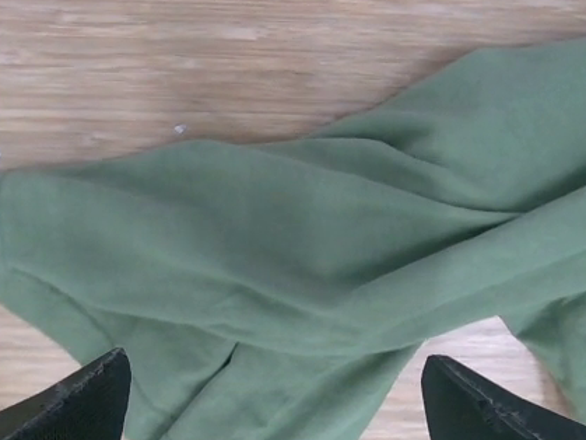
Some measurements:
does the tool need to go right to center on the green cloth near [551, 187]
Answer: yep
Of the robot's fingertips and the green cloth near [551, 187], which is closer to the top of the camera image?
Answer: the green cloth near [551, 187]
